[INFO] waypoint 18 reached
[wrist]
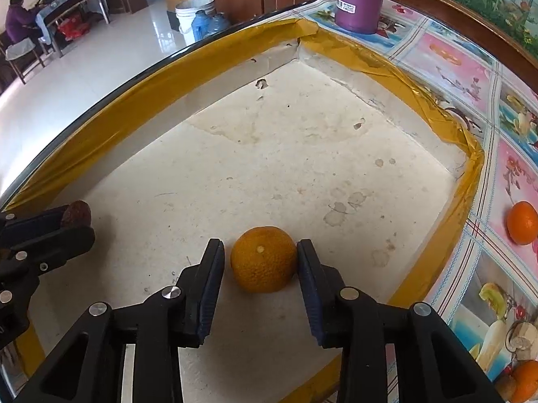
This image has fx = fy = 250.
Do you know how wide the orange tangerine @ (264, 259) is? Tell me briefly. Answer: 0.030 metres
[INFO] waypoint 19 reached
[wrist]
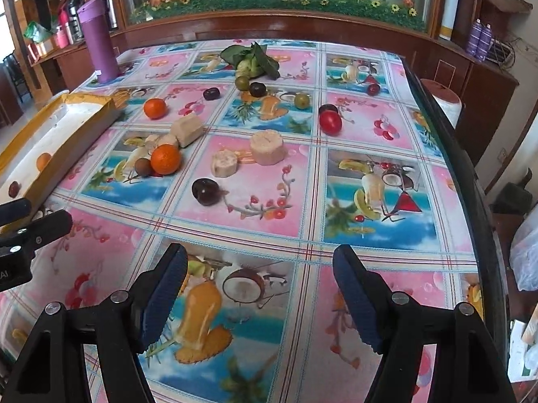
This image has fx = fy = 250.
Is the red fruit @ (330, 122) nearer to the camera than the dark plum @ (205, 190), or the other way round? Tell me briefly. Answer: The dark plum is the nearer one.
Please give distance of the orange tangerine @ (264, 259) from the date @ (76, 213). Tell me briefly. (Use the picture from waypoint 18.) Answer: Around 0.111 metres, point to point.
